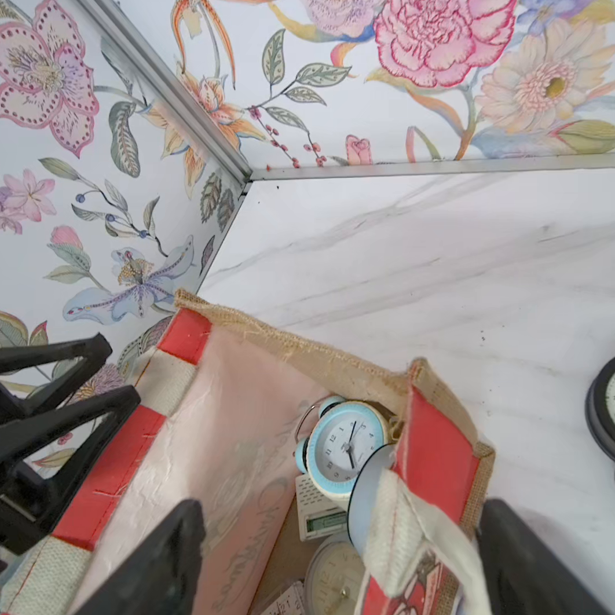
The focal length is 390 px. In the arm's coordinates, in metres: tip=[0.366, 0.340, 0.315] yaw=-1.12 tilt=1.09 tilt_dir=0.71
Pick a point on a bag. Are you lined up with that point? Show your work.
Bag: pixel (230, 379)
Going straight down, the gripper lands at: (501, 558)
Error right in the image ≈ -0.151 m
Error up in the image ≈ 0.104 m
Image right, in the arm's axes = (cos(yaw), sin(yaw)) = (cos(-1.12), sin(-1.12)) = (0.436, -0.900)
Image up, in the arm's axes = (-sin(yaw), cos(yaw)) = (0.900, 0.436)
Move = error right × image right + error up × image up = -0.151 × (0.436, -0.900) + 0.104 × (0.900, 0.436) = (0.028, 0.181) m
New position = tip + move = (0.366, 0.340) + (0.028, 0.181) = (0.394, 0.521) m
Length of the move = √(0.028² + 0.181²) = 0.183 m
Lined up (within 0.02 m)? 0.183 ≥ 0.02, so no
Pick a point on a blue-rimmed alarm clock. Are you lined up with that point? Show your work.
Blue-rimmed alarm clock: pixel (349, 434)
Going straight down, the gripper lands at: (501, 558)
Error right in the image ≈ -0.102 m
Error up in the image ≈ 0.086 m
Image right, in the arm's axes = (cos(yaw), sin(yaw)) = (cos(-1.12), sin(-1.12)) = (0.436, -0.900)
Image up, in the arm's axes = (-sin(yaw), cos(yaw)) = (0.900, 0.436)
Move = error right × image right + error up × image up = -0.102 × (0.436, -0.900) + 0.086 × (0.900, 0.436) = (0.033, 0.129) m
New position = tip + move = (0.366, 0.340) + (0.033, 0.129) = (0.399, 0.469) m
Length of the move = √(0.033² + 0.129²) = 0.133 m
Lined up (within 0.02 m)? 0.133 ≥ 0.02, so no
